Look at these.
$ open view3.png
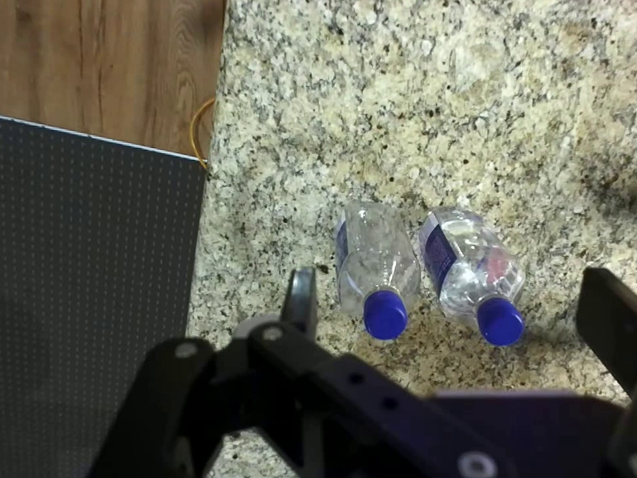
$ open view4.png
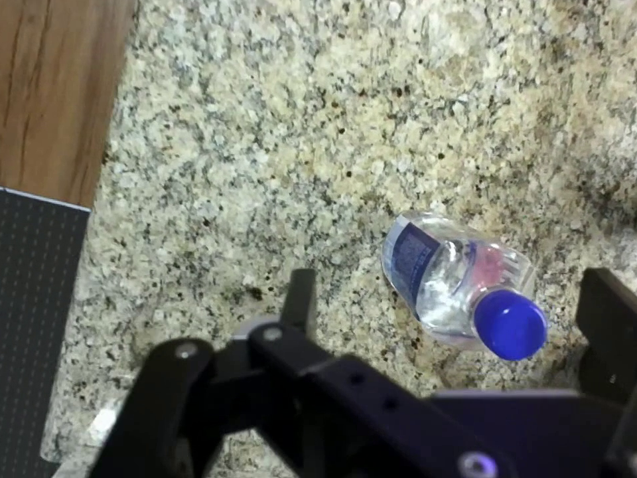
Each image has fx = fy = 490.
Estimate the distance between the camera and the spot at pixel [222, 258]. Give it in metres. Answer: ~0.39 m
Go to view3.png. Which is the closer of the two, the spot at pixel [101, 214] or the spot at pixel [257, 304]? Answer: The spot at pixel [257, 304]
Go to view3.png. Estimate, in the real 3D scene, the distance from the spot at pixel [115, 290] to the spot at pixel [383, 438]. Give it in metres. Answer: ~1.56 m
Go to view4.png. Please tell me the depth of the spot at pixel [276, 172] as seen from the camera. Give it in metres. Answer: ~0.37 m
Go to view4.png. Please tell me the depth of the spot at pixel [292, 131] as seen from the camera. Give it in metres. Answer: ~0.37 m
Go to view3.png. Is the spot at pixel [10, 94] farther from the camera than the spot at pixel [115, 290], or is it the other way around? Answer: The spot at pixel [115, 290]
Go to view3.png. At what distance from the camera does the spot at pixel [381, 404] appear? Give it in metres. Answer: ~0.08 m
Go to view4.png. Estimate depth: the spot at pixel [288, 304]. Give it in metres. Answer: ~0.13 m
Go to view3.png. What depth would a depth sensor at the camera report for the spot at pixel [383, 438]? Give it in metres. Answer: ~0.08 m
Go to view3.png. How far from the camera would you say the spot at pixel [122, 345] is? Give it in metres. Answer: ~1.59 m
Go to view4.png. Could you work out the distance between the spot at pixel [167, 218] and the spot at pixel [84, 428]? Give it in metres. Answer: ~0.19 m
